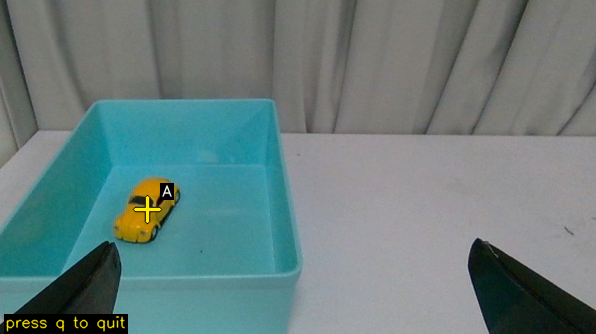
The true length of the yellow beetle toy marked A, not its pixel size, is 3.2in.
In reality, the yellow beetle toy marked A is 1.7in wide.
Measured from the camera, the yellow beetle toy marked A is 18.1in away.
